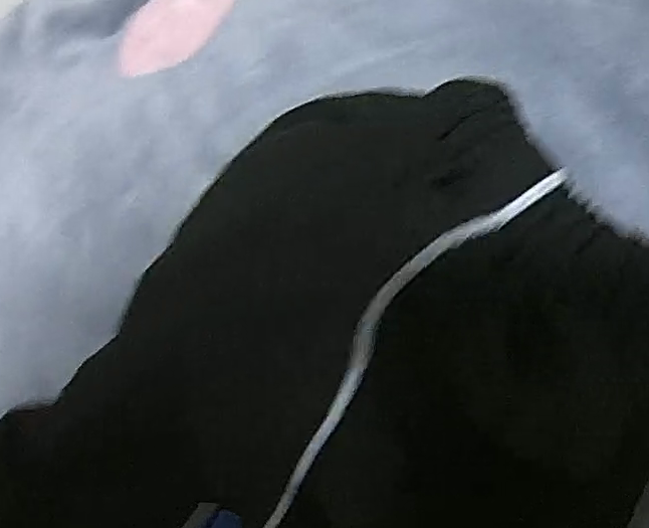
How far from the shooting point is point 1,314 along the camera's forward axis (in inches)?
11.93

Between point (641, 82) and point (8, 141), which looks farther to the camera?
point (8, 141)

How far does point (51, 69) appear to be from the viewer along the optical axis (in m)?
0.397

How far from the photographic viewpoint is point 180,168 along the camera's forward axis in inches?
11.18

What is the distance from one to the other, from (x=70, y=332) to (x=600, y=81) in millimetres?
243

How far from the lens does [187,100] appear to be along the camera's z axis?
0.309 meters

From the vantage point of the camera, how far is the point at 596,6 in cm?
18.0

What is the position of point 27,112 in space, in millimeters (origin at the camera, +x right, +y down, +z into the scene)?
(-209, -108, 385)

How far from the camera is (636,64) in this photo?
0.545ft

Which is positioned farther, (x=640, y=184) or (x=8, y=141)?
(x=8, y=141)

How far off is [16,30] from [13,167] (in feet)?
0.497

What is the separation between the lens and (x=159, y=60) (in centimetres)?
34.6

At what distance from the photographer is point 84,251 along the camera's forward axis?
29.3cm

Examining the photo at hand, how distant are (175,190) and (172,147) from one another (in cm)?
3.0

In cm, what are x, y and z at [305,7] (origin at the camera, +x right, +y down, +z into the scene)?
(-1.4, -12.5, 28.6)

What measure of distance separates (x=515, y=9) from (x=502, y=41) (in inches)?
0.59

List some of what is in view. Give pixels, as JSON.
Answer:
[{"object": "sleeve", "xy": [434, 353]}]
